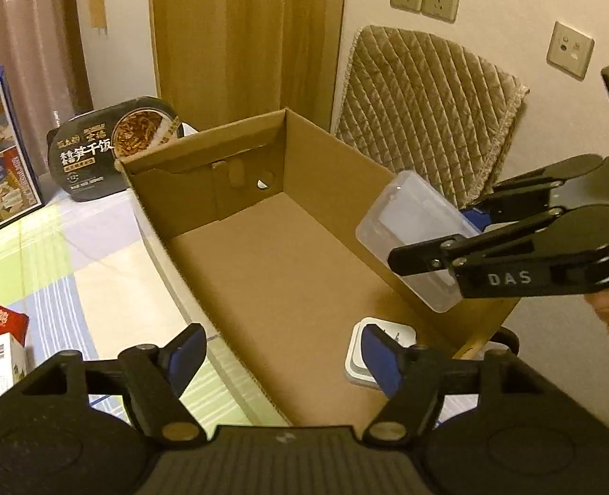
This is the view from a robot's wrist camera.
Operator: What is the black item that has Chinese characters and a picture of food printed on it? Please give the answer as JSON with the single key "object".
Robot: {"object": "packaged ready meal"}
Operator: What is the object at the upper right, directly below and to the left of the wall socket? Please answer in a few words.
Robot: A chair with a quilted cover.
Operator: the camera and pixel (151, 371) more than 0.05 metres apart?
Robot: yep
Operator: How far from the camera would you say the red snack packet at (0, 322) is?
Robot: approximately 0.263 metres
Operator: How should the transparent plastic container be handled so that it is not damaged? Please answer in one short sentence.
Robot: Grip it gently by its sides, as its thin plastic walls may bend or crack under pressure.
